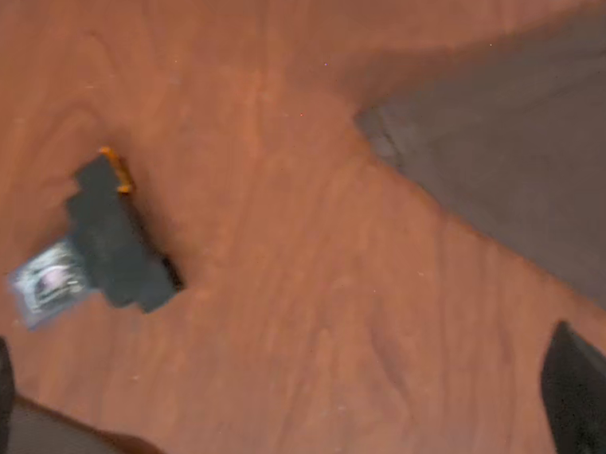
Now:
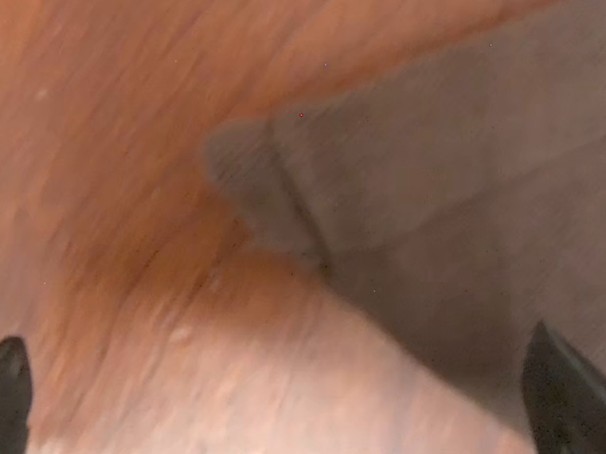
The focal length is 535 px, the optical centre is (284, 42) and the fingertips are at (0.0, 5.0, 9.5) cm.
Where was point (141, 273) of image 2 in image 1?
[327, 179]
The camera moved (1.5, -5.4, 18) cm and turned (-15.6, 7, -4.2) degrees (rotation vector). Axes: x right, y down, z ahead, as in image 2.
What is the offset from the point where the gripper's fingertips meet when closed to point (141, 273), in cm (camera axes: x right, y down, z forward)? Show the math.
In image 1: (327, 179)
Lens distortion: small
With the camera's turn undone = (327, 179) rotated by (15.6, -7, 4.2) degrees = (256, 31)
Disparity in y = 31 - 273 = -242 px
Pixels from centre = 31 - 42 = -11 px
Depth = (focal length * move down - pixels from centre * move ahead) / disparity = (535 * (-5.4) - (-11) * 18) / (-242) = (-2889 - (-198)) / (-242) = -2691 / (-242) = 11.1 cm
Right of the camera: about -3.0 cm
Down from the camera: about 4.5 cm
Offset = (right, down, depth) - fingertips = (-3.0, 4.5, 11.1) - (0.0, 5.0, 9.5) = (-3.0, -0.5, 1.6) cm
Would the fingertips close on that exact spot? no
